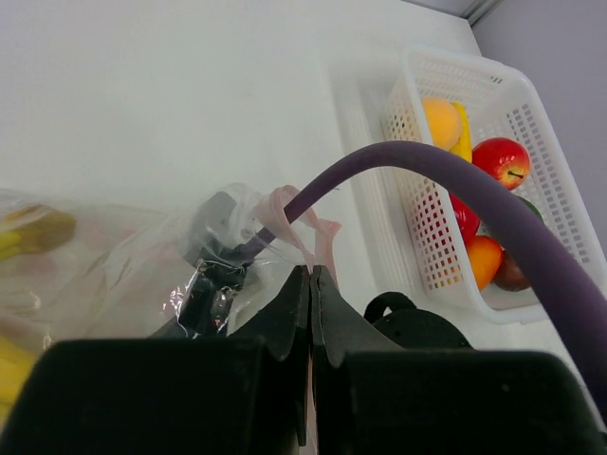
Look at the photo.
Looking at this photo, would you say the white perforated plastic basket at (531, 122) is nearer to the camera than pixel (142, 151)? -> No
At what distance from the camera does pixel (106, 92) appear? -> 14.7 inches
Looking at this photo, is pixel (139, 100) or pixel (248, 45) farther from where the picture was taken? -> Pixel (248, 45)
